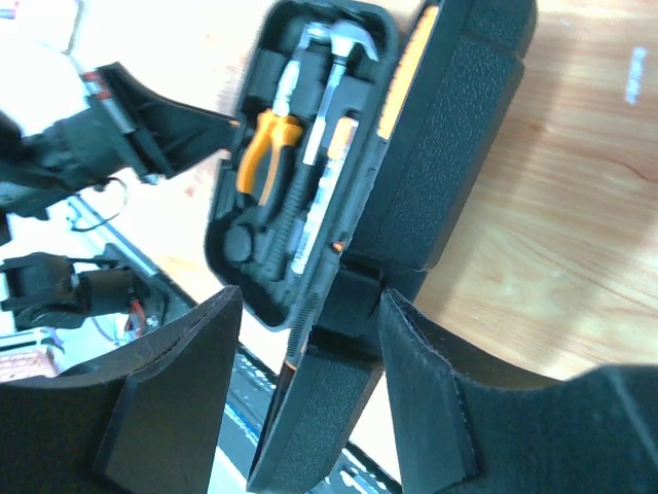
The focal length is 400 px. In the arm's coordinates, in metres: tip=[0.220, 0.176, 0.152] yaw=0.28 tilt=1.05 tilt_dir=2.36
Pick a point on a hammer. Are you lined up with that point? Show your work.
Hammer: pixel (345, 33)
Spot straight below the gripper: (324, 294)
Gap right in the picture ≈ -0.071 m (measured in the arm's xy plane; from this camera angle, the point appears right of the landing spot)
Gap up in the picture ≈ 0.168 m
Picture right, in the arm's axes = (cos(yaw), sin(yaw)) = (cos(0.28), sin(0.28)) = (0.961, 0.276)
Picture up, in the arm's axes = (-sin(yaw), cos(yaw)) = (-0.276, 0.961)
Move = gap right × picture right + gap up × picture up = -0.071 × (0.961, 0.276) + 0.168 × (-0.276, 0.961) = (-0.115, 0.142) m
New position = tip + move = (0.220, 0.176) + (-0.115, 0.142) = (0.105, 0.318) m
Length of the move = √((-0.115)² + 0.142²) = 0.183 m
Lined up (within 0.02 m)? 0.183 ≥ 0.02, so no
